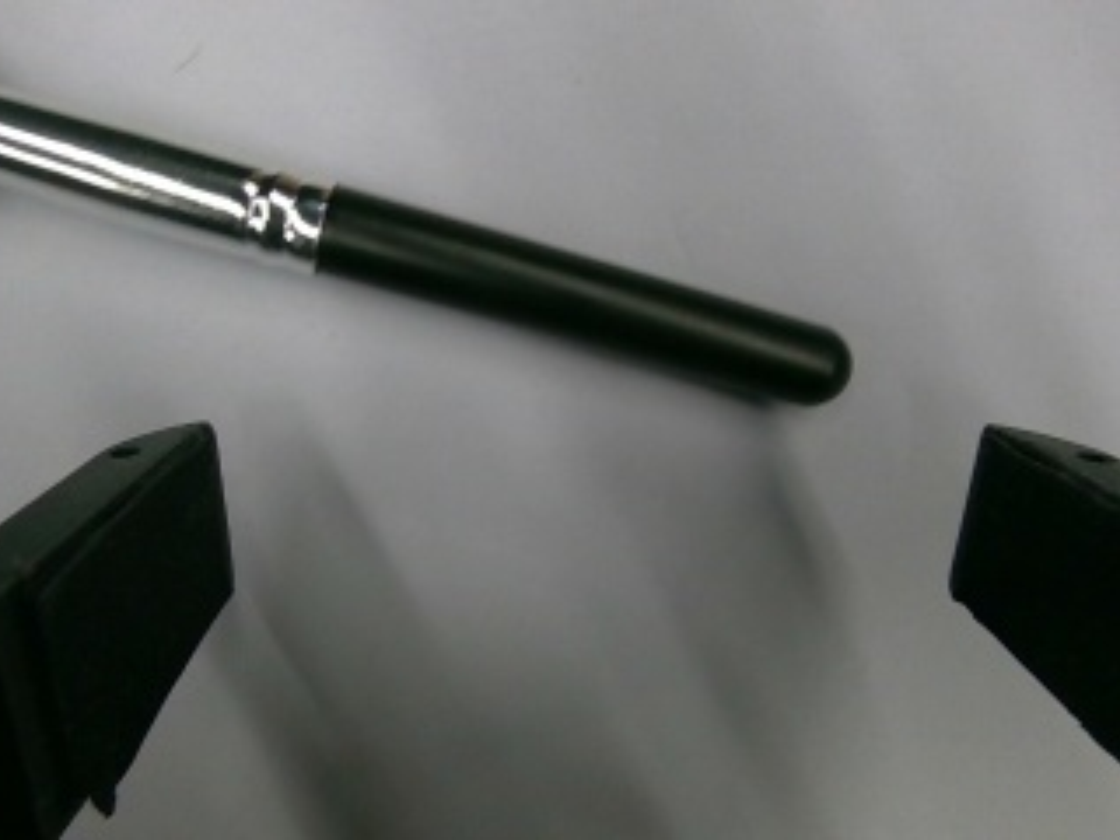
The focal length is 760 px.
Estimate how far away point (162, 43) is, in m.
0.102
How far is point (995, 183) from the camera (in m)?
0.116
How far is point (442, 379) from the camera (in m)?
0.109
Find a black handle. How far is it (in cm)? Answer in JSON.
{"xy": [761, 355], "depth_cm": 10.1}
